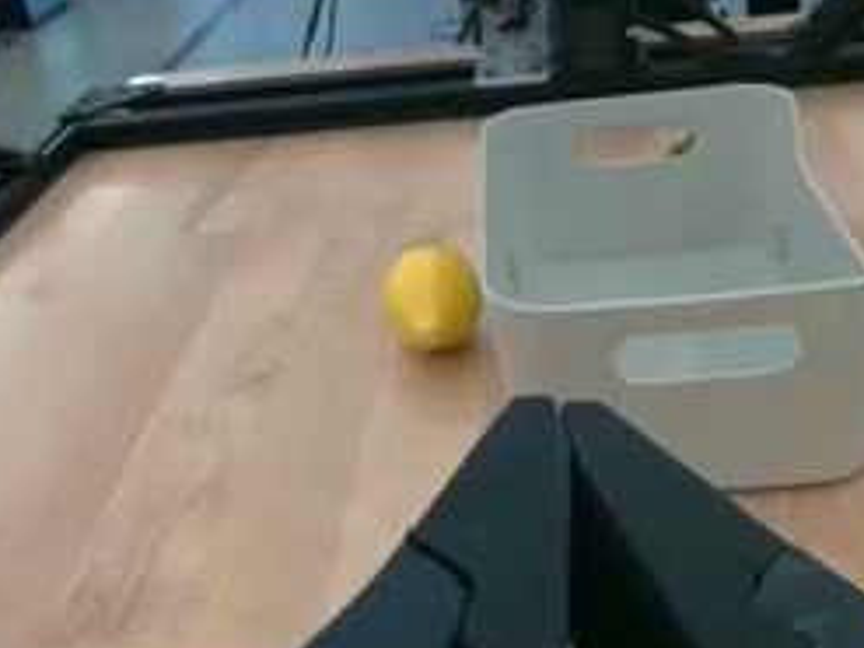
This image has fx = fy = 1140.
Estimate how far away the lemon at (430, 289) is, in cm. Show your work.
True size ~ 4.5 cm
Opposite edges: (430, 246), (430, 352)
Size in pixels = 352 - 246 = 106 px
Distance from the camera = focal length * true size / size in pixels = 1140 * 4.5 / 106 = 48.4 cm
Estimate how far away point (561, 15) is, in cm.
75.0
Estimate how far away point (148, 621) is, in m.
0.36
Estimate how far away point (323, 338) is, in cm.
51.8
